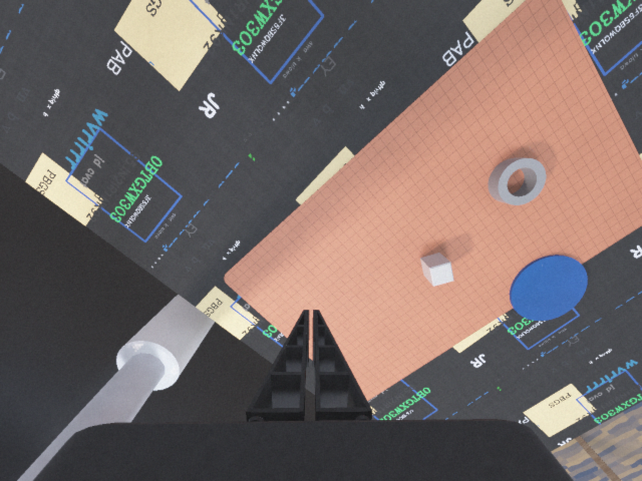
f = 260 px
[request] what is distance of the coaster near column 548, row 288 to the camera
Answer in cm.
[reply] Approx. 34.6 centimetres.
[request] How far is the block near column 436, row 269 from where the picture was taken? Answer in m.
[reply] Approx. 0.306 metres.
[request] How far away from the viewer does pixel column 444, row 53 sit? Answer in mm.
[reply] Approx. 269 millimetres.
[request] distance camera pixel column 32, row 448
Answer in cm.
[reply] Approx. 32.7 centimetres.
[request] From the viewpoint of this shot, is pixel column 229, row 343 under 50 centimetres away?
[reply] No.
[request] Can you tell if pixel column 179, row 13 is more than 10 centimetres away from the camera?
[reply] Yes.
